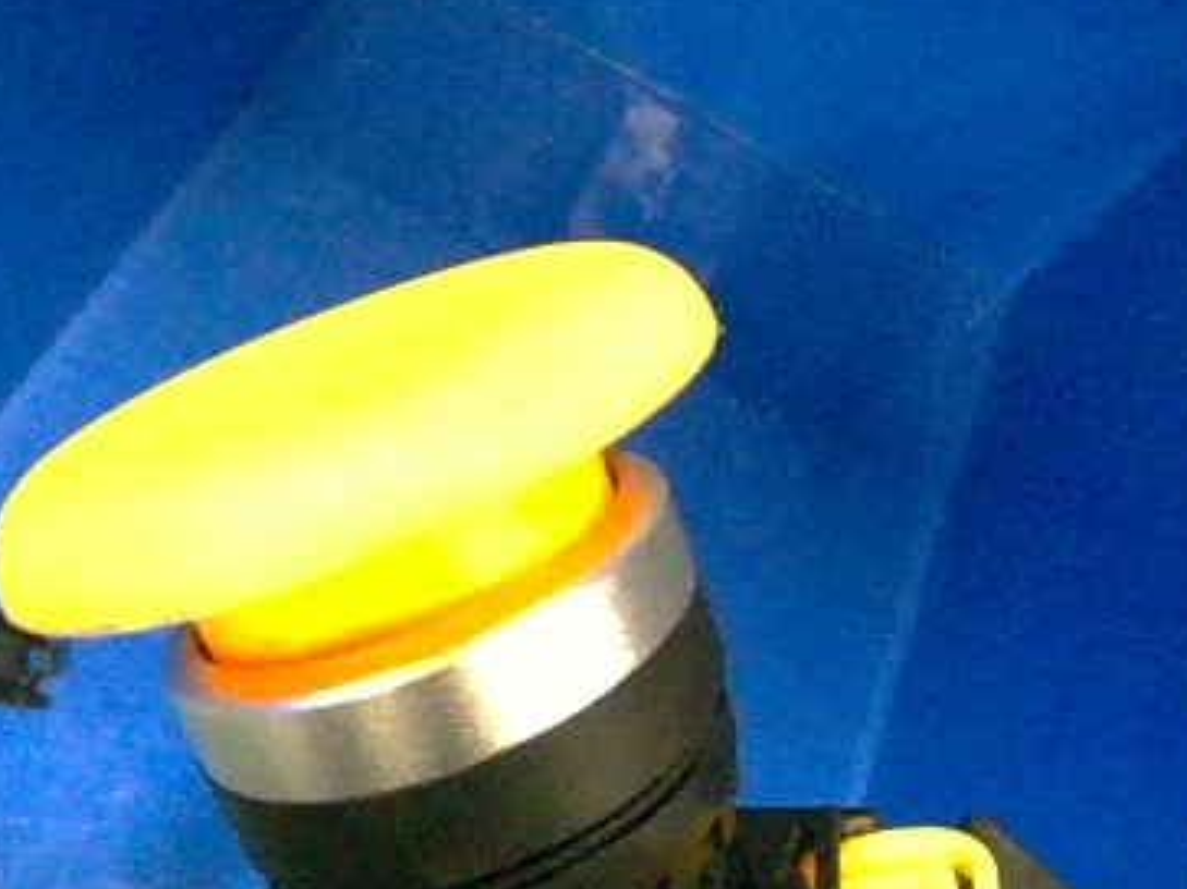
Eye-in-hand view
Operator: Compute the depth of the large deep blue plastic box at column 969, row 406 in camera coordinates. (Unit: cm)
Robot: 53.4cm, roughly.
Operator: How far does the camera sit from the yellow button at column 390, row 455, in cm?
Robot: Roughly 6.4cm from the viewpoint.
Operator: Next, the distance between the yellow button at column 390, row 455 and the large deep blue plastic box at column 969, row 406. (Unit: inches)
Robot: The distance is about 19.9in.
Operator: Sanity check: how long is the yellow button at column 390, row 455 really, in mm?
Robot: close to 41mm
